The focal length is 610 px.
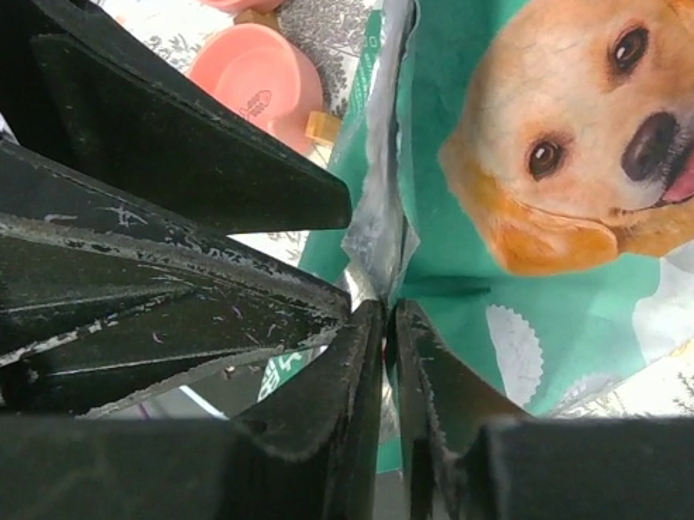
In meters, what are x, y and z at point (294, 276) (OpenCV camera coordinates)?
(-0.011, 0.003, 0.128)

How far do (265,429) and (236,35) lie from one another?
0.507 m

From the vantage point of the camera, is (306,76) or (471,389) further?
(306,76)

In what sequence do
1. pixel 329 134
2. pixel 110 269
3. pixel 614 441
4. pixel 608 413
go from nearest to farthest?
pixel 614 441, pixel 110 269, pixel 608 413, pixel 329 134

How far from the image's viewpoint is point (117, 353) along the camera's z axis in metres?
0.135

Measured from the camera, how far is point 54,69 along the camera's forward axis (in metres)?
0.134

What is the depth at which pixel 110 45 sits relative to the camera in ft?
0.443

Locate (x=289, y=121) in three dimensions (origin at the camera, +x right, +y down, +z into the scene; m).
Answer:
(-0.044, -0.109, 0.481)

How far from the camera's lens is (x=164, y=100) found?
0.138m

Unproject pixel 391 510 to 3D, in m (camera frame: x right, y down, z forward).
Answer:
(0.036, 0.200, 0.491)

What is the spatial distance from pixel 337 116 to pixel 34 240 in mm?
408

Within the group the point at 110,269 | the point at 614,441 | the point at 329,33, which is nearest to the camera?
the point at 614,441

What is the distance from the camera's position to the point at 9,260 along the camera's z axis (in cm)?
11.4

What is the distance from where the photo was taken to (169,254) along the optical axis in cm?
11.5

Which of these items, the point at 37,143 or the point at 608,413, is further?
the point at 608,413

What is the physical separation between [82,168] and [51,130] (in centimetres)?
1.1

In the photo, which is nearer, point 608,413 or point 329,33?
point 608,413

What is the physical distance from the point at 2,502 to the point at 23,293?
0.099m

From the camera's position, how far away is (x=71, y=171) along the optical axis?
0.367 ft

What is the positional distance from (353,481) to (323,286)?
0.050 metres

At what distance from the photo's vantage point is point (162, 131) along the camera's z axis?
144 millimetres

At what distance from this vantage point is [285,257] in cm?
55.4

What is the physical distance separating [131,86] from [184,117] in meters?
0.013
